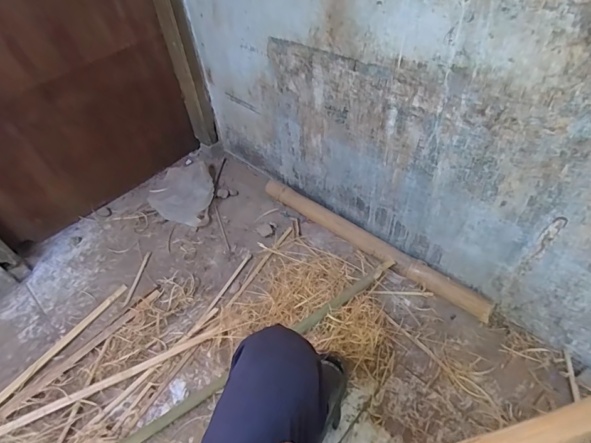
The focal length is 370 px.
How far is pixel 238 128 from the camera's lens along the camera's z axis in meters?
1.53

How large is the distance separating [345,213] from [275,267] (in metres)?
0.33

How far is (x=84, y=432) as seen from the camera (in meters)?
0.93

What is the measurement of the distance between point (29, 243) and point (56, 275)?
24.0cm

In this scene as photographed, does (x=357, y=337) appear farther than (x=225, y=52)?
No

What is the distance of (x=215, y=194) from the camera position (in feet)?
4.87

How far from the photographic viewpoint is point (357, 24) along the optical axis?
2.752 feet

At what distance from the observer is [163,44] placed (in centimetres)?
144.8

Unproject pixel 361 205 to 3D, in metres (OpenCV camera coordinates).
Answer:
(0.222, -0.053, 1.228)

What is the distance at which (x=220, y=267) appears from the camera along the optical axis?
4.106 ft

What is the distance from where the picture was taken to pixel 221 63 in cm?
133.2

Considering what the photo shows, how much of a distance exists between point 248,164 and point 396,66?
92.7cm

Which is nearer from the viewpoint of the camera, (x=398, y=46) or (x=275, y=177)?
(x=398, y=46)

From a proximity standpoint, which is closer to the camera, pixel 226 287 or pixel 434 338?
pixel 434 338

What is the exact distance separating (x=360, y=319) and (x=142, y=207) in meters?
0.99

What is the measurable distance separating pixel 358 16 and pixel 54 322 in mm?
1282

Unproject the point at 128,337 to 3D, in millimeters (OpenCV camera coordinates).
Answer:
(-499, 349, 1096)

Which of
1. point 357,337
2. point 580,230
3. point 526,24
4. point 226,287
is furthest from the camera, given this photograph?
point 226,287

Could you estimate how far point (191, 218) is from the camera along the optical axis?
55.40 inches

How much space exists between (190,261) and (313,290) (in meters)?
0.47

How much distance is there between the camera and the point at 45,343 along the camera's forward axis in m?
1.15

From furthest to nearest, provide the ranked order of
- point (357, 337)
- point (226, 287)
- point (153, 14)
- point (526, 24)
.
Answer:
point (153, 14)
point (226, 287)
point (357, 337)
point (526, 24)

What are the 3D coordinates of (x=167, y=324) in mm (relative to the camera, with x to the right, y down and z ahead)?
(-389, 315, 1115)
